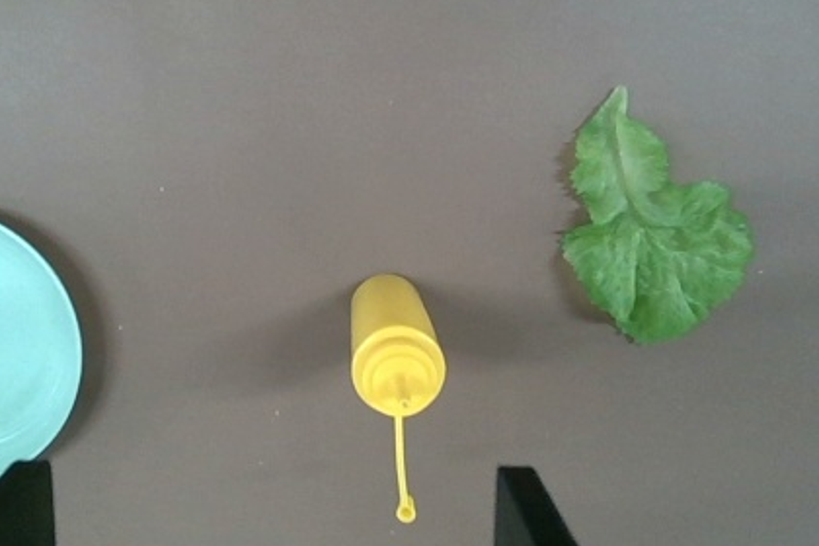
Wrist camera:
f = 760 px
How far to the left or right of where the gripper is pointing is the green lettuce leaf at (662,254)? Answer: Looks like 0.236 meters to the right.
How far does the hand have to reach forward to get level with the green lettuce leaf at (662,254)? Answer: Roughly 0.339 meters ahead of the tips.
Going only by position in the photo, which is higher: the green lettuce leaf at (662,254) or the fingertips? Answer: The green lettuce leaf at (662,254) is higher in the photo.
